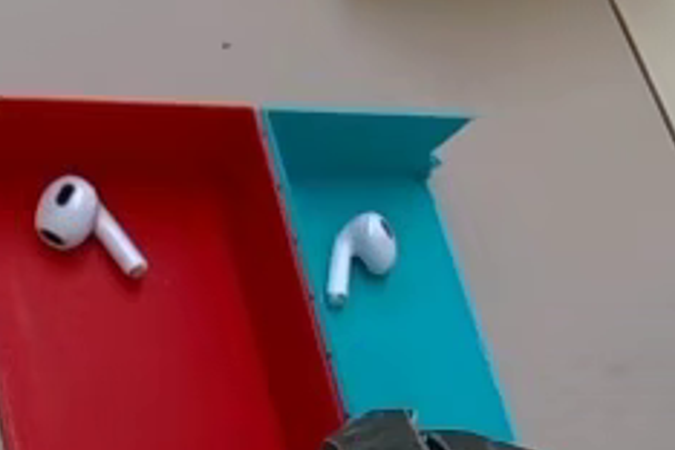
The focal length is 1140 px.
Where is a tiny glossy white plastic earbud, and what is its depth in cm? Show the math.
Position in the image: (67, 214)
Edges: (45, 191), (133, 278)
Size in pixels = √((133 − 45)² + (278 − 191)²) = 124 px
True size ≈ 3.0 cm
Distance = focal length × true size / size in pixels = 1140 × 3.0 / 124 = 27.6 cm
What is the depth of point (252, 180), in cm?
29.8
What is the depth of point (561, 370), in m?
0.353
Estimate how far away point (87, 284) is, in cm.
28.8
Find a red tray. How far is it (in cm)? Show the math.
Position in the image: (165, 402)
Edges: (0, 428), (325, 362)
Size in pixels = √((325 − 0)² + (428 − 362)²) = 332 px
True size ≈ 7.9 cm
Distance = focal length × true size / size in pixels = 1140 × 7.9 / 332 = 27.1 cm
